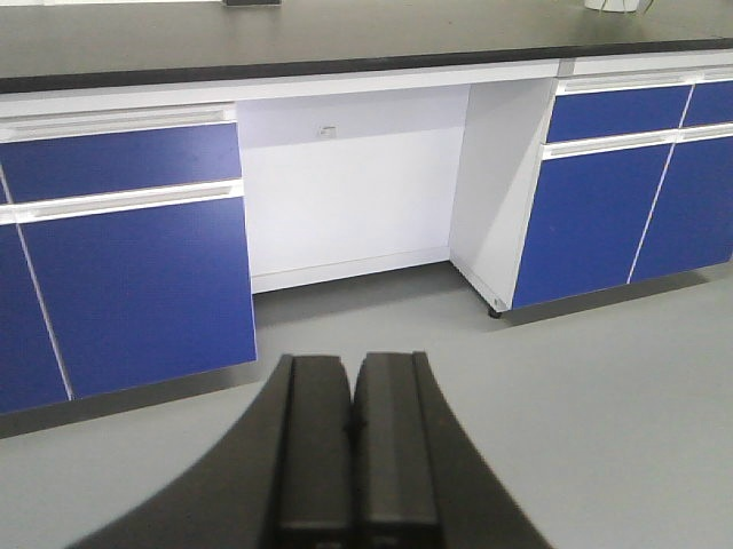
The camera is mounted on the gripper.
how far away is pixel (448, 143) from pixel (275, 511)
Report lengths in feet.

5.2

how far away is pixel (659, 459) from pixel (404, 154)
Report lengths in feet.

3.1

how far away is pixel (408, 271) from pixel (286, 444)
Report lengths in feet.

5.6

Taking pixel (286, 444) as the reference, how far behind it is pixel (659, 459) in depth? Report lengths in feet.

3.6

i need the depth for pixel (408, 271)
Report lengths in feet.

5.9

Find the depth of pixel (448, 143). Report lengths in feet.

5.2

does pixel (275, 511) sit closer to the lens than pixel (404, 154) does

Yep

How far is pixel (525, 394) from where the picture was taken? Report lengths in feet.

4.4

